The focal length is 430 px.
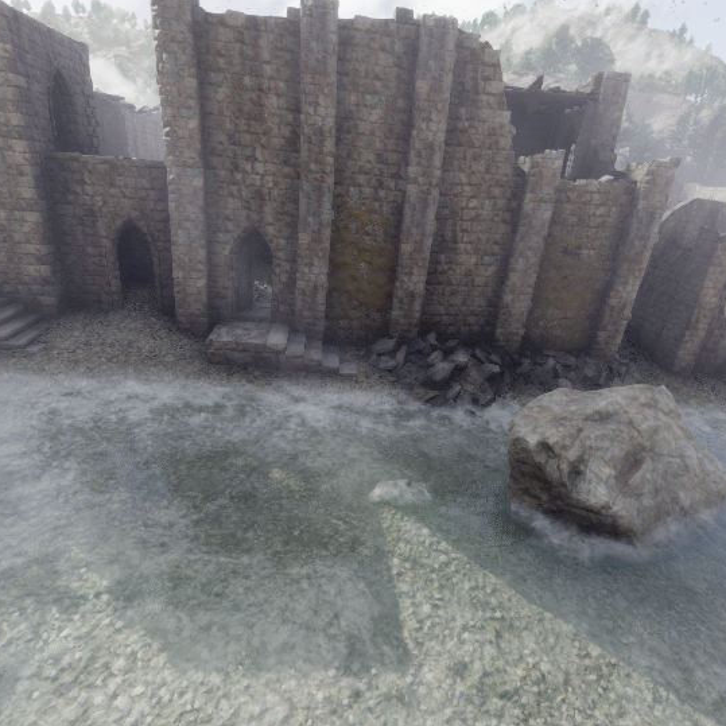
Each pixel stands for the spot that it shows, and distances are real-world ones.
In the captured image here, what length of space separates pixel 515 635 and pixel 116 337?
1717cm

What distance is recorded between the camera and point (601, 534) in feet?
38.4

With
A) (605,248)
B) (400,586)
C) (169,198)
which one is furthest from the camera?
(605,248)

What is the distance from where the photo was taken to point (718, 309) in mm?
21202

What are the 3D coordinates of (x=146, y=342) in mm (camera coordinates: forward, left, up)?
(17840, 8858, 879)

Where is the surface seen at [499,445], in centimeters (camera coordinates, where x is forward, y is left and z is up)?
(1600, -504, -299)

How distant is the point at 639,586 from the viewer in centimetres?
1126

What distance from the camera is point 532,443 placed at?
38.7 ft

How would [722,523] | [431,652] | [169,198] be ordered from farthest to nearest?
1. [169,198]
2. [722,523]
3. [431,652]

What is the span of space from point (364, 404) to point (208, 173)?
35.8ft

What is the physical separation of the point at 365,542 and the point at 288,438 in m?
4.66

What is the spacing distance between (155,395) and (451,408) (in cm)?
1103

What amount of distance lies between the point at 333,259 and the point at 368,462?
877 centimetres

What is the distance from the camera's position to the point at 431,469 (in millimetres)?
14440

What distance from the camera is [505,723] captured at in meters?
8.10

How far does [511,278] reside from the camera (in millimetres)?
18823

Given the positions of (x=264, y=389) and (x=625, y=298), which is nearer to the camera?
(x=264, y=389)

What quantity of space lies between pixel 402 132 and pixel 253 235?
43.3 ft

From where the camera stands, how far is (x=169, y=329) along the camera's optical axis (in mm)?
18811

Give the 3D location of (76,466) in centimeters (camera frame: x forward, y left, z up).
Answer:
(1247, 803, -287)

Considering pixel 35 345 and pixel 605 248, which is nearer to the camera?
pixel 35 345

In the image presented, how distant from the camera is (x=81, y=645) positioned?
27.8 ft

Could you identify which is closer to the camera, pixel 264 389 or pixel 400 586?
pixel 400 586
